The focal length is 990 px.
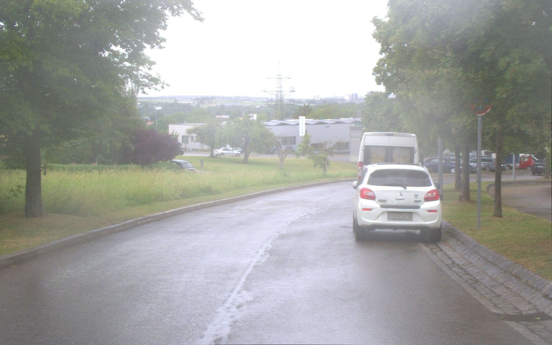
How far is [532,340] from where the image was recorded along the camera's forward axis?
8.46 metres

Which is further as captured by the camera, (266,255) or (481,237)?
(481,237)

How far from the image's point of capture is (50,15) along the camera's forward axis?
56.5ft

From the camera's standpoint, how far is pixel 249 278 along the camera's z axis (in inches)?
508

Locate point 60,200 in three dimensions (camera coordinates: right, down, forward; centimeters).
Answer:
(-496, 72, 2288)

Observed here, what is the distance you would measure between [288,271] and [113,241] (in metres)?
5.35

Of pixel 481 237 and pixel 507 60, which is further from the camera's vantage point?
pixel 481 237

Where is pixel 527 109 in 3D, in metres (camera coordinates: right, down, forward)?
(3.18, -0.75, 12.34)

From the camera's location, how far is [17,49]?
16.0 metres

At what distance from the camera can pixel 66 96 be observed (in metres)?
18.9

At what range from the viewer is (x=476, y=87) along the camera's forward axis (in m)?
13.4

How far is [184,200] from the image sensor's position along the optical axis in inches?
1220

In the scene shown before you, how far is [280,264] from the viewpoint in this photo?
1463 cm

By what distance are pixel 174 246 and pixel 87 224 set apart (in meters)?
3.58

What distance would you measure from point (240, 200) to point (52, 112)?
1576 cm

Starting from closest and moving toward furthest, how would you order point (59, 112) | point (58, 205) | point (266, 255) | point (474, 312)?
point (474, 312) → point (266, 255) → point (59, 112) → point (58, 205)

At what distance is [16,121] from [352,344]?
1079 centimetres

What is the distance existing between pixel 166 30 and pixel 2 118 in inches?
149

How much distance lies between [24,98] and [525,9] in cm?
972

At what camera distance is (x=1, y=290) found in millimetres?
11418

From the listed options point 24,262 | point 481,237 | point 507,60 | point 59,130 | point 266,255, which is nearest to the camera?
point 507,60

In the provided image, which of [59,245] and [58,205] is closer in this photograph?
[59,245]

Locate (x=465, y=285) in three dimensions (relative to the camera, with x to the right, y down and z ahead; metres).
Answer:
(2.39, 1.45, 12.31)
